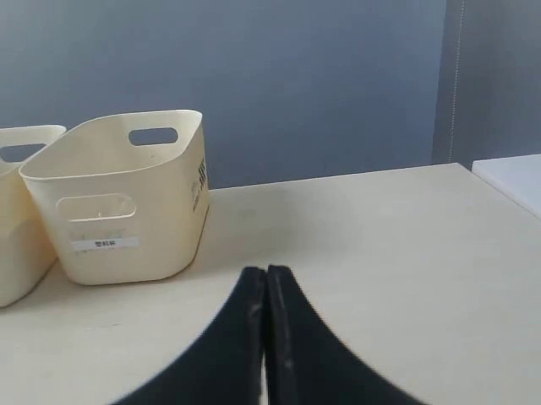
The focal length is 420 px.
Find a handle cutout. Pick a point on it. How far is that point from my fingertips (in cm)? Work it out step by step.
Where the fingertips would meet: at (267, 295), depth ~ 12.0 cm
Handle cutout: at (102, 207), depth ~ 44.8 cm
Ahead = object depth - fingertip depth = 44.8 - 12.0 = 32.8 cm
Right of the fingertips ~ -17.8 cm
Down from the fingertips ~ -0.8 cm
Straight-line distance = sqrt(ahead**2 + right**2 + down**2) = sqrt(32.8**2 + (-17.8)**2 + (-0.8)**2) = 37.3 cm
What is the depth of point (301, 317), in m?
0.088
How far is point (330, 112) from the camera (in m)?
0.943
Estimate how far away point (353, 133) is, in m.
0.968
